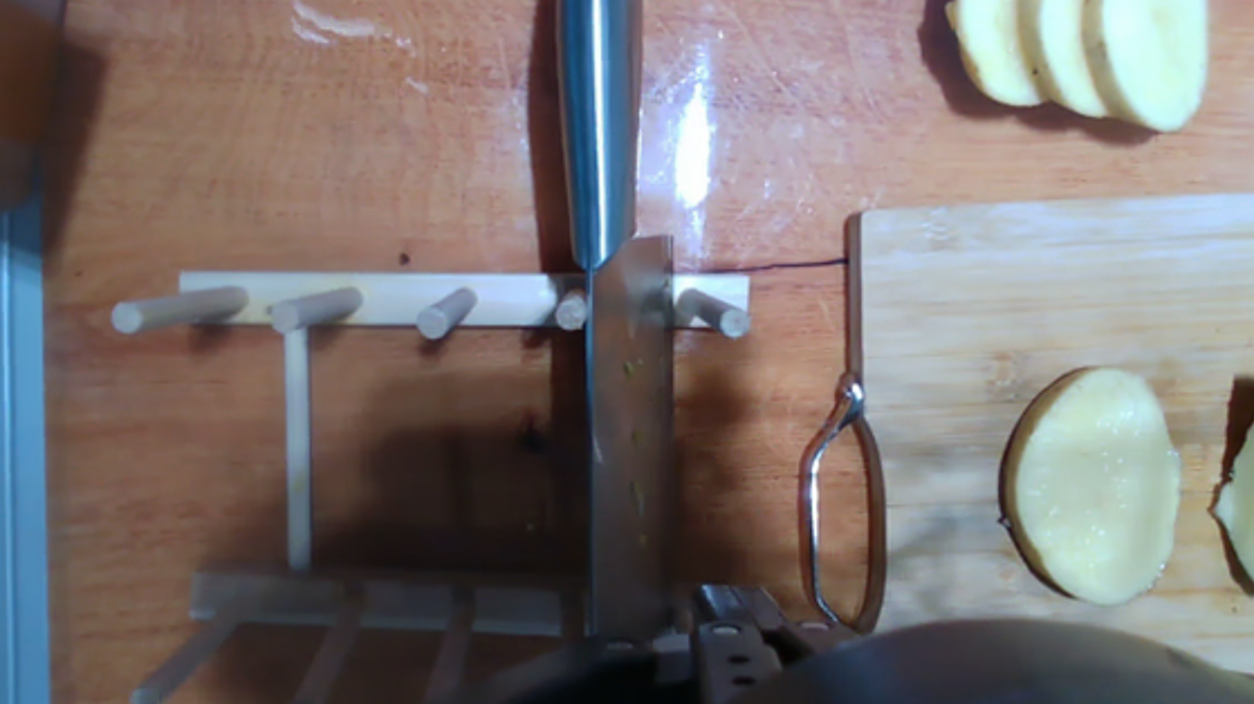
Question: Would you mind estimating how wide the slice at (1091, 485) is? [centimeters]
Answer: ~6.3 cm

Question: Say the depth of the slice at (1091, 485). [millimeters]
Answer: ~373 mm

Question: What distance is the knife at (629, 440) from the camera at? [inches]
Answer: ~12.9 in

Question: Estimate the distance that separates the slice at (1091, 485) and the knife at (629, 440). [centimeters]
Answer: ~17.9 cm

